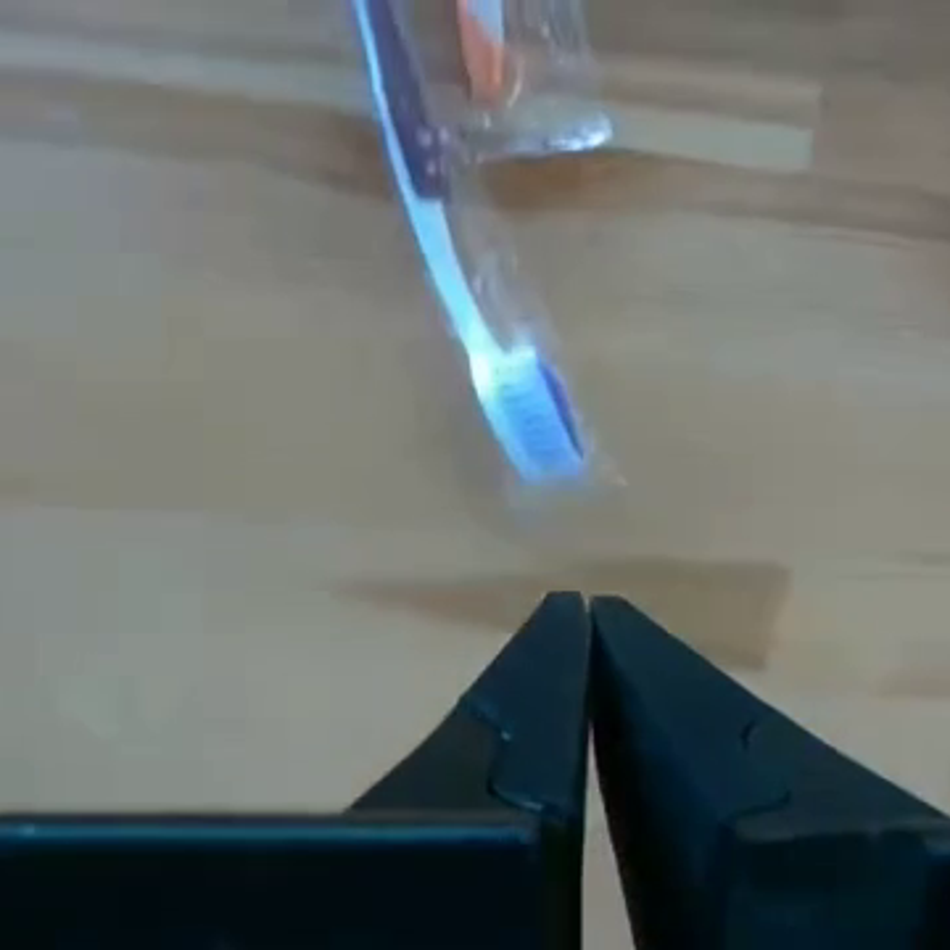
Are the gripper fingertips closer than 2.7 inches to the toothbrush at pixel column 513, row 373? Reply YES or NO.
NO.
